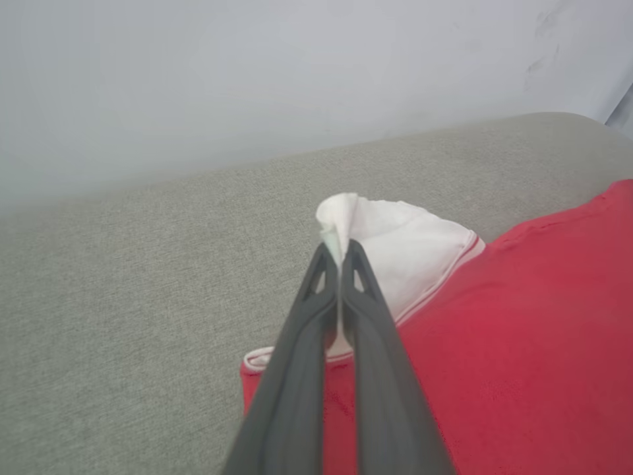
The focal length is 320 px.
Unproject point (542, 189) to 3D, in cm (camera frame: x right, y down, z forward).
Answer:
(25.1, -5.3, 33.0)

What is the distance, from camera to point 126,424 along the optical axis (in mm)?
184

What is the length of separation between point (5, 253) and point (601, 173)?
0.619 m

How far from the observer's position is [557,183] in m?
0.338

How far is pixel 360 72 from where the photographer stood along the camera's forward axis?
487 mm

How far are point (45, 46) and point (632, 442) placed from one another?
600mm

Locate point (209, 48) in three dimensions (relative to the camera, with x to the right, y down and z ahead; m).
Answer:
(-0.130, -0.231, 0.396)

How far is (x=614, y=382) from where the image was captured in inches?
7.63

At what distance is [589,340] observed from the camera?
0.693 ft

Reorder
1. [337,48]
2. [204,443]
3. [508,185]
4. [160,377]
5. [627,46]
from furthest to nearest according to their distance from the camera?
[627,46]
[337,48]
[508,185]
[160,377]
[204,443]

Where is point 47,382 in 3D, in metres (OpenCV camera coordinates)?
(-0.156, 0.085, 0.198)

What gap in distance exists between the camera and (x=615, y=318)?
22.3 centimetres

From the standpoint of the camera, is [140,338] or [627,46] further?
[627,46]

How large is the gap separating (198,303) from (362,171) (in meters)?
0.213

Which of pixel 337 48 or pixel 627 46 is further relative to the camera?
pixel 627 46

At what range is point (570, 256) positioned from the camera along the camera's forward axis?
0.259 m

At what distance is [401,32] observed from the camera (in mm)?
464

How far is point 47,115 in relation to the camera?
38.5 centimetres

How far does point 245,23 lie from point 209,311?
349mm

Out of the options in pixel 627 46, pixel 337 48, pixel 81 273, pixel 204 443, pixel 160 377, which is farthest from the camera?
pixel 627 46

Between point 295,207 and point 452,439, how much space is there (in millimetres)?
215

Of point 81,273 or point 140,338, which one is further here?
point 81,273

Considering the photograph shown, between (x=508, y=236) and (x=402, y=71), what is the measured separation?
0.364 m
